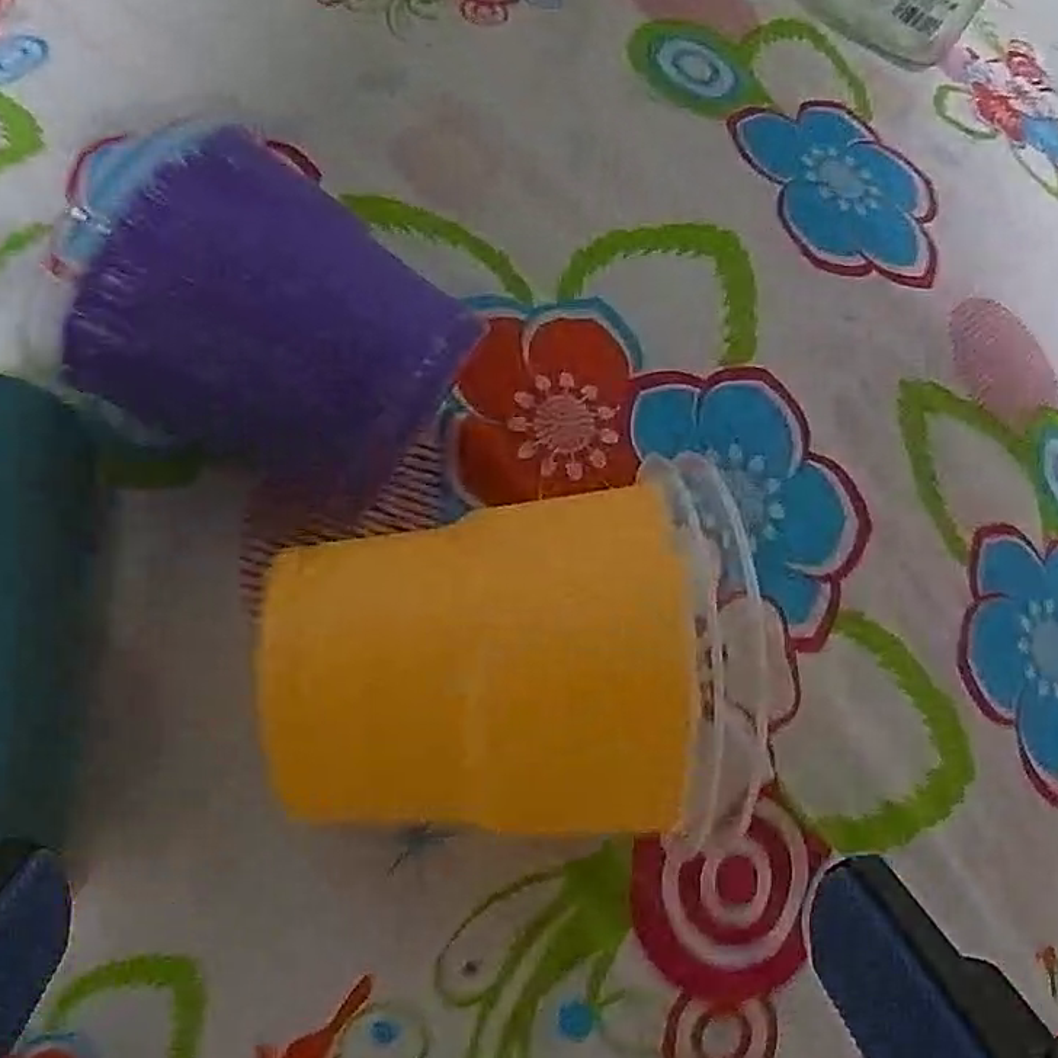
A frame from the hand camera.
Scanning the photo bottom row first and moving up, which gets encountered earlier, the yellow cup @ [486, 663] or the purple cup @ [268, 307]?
the yellow cup
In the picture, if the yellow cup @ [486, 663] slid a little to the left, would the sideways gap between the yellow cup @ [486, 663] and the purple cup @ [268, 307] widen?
no
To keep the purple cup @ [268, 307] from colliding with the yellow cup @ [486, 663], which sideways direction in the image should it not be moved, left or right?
right
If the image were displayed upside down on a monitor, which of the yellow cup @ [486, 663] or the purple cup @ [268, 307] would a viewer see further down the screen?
the purple cup
